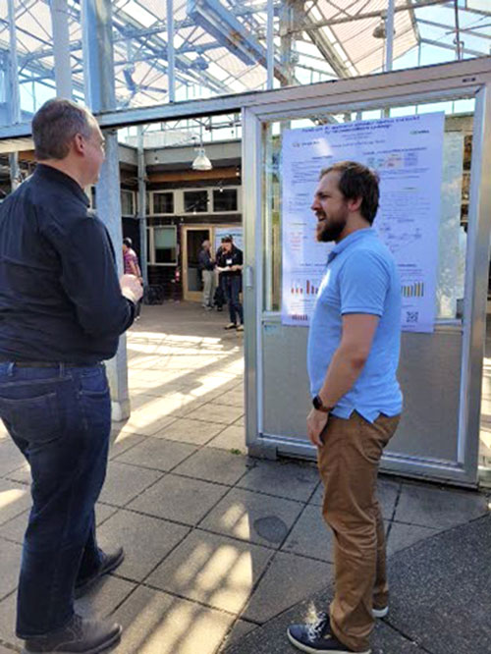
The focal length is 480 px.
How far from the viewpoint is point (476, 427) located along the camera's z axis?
2.80m

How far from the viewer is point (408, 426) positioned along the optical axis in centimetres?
300

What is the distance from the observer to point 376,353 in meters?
1.60

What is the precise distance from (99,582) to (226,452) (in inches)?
58.7

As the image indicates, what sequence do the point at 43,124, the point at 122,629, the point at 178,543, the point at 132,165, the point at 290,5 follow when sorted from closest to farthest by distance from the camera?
the point at 43,124 < the point at 122,629 < the point at 178,543 < the point at 290,5 < the point at 132,165

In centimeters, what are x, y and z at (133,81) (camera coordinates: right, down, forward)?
(-89, -195, 386)

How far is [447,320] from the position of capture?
284 cm

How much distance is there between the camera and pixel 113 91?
3656 mm

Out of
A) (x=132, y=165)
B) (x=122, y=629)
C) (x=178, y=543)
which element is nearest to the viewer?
(x=122, y=629)

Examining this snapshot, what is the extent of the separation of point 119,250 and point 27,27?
1914 mm

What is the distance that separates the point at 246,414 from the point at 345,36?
2895mm

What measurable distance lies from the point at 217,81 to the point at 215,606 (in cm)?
319

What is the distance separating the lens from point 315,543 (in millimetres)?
2422

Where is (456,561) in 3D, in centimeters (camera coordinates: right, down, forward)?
(98, 110, 227)

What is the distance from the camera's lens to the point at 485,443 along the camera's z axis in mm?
3742

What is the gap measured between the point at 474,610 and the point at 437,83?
255 centimetres

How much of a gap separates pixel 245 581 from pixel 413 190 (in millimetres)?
2220

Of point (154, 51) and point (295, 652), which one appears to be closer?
point (295, 652)

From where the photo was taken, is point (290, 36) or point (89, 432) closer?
point (89, 432)

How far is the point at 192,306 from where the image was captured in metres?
13.1

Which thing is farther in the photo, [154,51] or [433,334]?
[154,51]

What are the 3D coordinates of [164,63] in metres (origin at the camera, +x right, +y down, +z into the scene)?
(-0.58, -1.88, 3.45)

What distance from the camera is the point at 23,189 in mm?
1610
